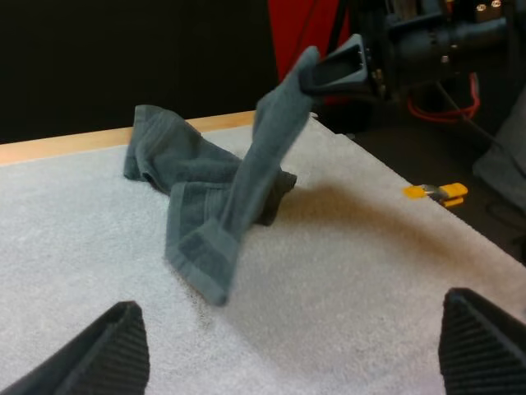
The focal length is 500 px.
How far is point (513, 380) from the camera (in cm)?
8.2
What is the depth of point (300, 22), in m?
1.231
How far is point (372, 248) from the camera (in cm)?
68.6
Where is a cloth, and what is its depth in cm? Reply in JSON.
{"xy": [219, 195], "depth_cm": 67.0}
